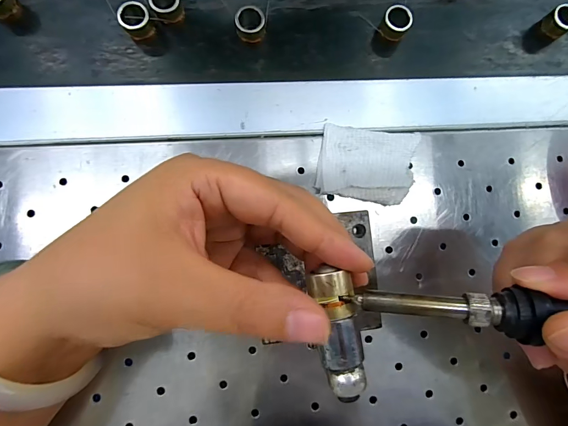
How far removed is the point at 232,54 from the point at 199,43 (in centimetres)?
2.6

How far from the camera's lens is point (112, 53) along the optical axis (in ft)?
0.832

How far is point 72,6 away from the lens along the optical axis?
0.259 metres

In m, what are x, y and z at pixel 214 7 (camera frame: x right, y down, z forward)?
(-0.052, -0.155, 0.258)

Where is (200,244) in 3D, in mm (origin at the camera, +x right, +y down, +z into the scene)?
(-33, 12, 147)

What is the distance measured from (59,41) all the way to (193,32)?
9.7 centimetres

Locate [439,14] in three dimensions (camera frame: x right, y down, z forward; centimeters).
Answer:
(12.5, -16.0, 26.4)

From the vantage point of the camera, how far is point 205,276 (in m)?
0.134

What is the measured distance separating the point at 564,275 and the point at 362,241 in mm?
121

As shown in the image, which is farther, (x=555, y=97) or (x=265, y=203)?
(x=555, y=97)

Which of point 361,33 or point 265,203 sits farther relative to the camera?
point 361,33

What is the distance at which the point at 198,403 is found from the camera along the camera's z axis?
0.249 m

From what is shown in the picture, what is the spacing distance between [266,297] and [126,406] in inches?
7.08

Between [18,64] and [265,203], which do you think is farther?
[18,64]

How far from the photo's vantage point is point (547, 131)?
0.254m

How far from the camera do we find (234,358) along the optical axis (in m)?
0.249

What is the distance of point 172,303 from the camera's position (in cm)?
13.2

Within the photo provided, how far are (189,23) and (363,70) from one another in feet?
0.445

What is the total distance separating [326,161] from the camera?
24.1 cm

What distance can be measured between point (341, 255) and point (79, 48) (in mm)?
249

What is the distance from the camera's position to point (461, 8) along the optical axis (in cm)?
26.5
